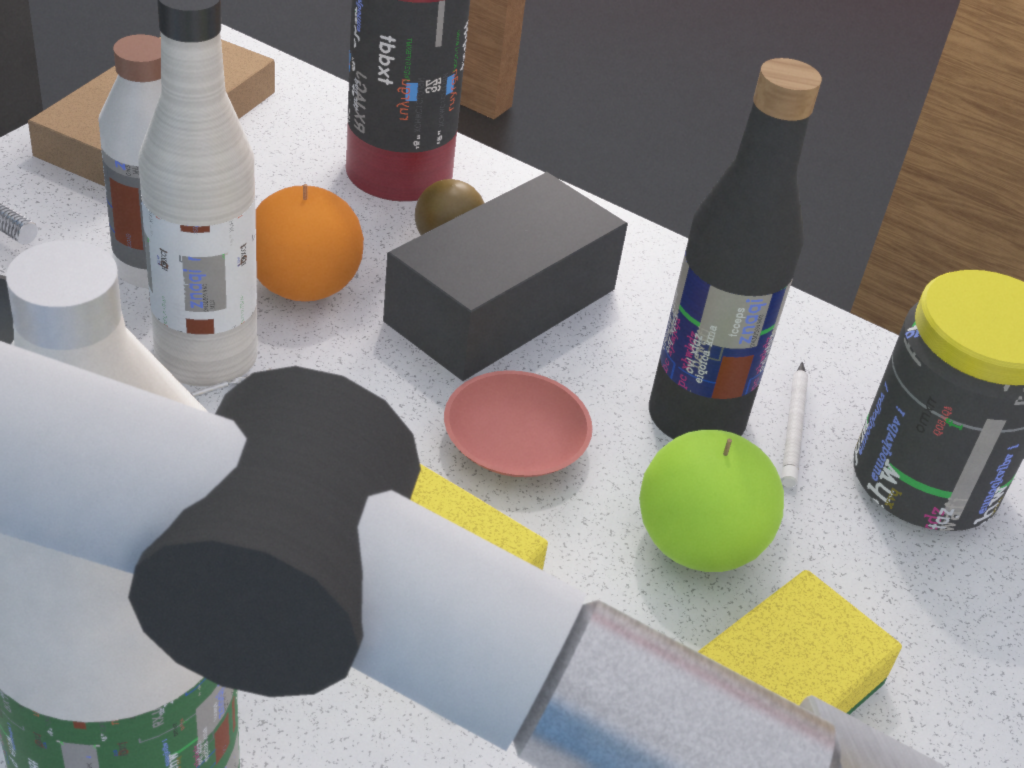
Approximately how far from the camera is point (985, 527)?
2.628 ft

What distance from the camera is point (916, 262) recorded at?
212.9 cm

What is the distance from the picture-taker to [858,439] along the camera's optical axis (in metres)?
0.82

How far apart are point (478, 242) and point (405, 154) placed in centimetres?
12.4

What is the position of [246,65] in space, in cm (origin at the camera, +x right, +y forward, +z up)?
(-19.3, 102.2, 23.1)

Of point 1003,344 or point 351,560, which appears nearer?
point 351,560

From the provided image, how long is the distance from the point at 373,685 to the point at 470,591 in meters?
0.39

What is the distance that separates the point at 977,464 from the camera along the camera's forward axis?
2.465 ft

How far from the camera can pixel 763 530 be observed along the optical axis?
717mm

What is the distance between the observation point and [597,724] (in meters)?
0.30

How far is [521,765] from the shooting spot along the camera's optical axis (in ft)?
2.15

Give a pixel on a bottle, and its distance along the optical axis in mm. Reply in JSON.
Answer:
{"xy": [738, 266], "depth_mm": 734}

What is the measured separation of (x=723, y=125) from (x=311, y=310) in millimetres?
1972

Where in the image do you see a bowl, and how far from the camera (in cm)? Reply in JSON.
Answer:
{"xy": [518, 423], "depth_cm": 81.6}

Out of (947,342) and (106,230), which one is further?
(106,230)

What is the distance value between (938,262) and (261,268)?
1.49 metres

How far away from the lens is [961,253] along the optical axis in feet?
6.82

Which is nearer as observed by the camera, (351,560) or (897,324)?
(351,560)

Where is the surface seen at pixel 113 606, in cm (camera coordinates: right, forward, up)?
(-12.2, 43.2, -6.8)
